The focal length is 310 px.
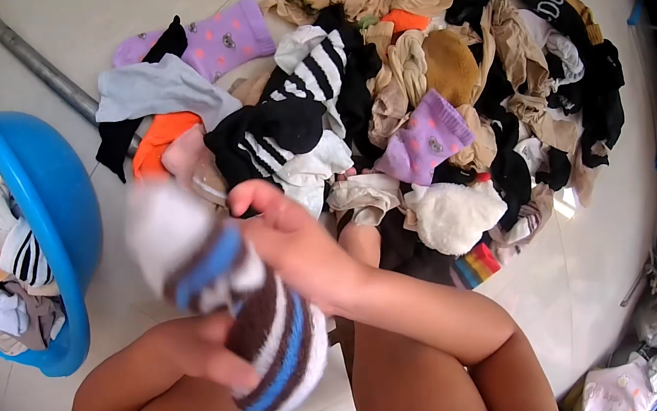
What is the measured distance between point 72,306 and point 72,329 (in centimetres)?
4.4

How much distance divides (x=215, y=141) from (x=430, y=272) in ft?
1.322

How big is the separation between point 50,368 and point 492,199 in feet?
2.413

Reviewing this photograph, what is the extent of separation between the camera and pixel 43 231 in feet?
0.701

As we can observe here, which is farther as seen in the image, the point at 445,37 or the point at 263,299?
the point at 445,37

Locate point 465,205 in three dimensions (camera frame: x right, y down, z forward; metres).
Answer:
(0.192, 0.000, 0.402)

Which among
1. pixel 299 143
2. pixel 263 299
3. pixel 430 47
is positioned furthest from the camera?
pixel 430 47

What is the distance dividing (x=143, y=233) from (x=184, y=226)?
0.075ft

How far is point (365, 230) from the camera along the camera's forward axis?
455 millimetres

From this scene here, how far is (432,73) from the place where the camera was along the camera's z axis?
1.249 ft

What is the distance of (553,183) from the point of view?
20.54 inches

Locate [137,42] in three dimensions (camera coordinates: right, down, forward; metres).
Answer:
(-0.253, -0.232, 0.327)

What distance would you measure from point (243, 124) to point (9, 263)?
315 mm

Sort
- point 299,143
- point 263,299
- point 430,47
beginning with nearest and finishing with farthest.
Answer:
point 263,299
point 299,143
point 430,47

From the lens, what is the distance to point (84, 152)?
376 millimetres

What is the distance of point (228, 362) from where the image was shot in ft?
0.472

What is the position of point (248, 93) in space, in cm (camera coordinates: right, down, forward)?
(-9.6, -14.2, 36.3)

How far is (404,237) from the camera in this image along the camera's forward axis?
0.464 m

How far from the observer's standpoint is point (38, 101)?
0.979 feet

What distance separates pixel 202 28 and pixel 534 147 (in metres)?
0.603

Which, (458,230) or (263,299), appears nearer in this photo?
(263,299)

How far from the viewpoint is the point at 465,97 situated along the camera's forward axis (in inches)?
14.82

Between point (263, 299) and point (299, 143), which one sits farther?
point (299, 143)
